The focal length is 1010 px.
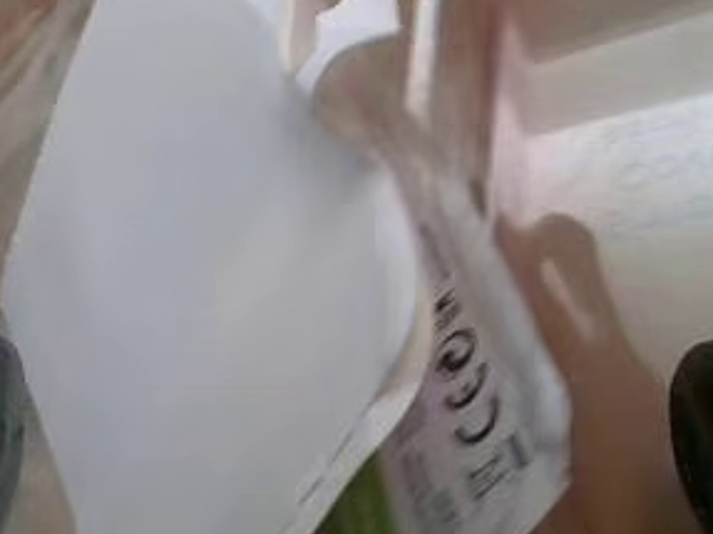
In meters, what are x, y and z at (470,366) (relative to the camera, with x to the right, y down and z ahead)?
(0.010, 0.009, 0.091)

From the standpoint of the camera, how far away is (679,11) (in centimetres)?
14.6

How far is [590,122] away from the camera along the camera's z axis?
0.145 metres

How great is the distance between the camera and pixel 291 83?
4.25 inches

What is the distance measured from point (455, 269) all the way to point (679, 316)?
0.045 meters

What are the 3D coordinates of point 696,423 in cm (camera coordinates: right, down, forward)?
(3.0, 1.4, 9.5)

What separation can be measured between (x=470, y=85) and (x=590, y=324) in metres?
0.041

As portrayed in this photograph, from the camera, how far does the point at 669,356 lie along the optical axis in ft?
0.410

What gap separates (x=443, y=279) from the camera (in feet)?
0.294

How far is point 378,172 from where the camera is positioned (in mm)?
94

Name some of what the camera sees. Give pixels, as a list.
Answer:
- white paper insert (217, 373)
- clear plastic blister pack (592, 227)

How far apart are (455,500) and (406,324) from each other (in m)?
0.018

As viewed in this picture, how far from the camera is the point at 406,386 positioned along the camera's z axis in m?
0.085

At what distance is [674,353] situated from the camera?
125 mm
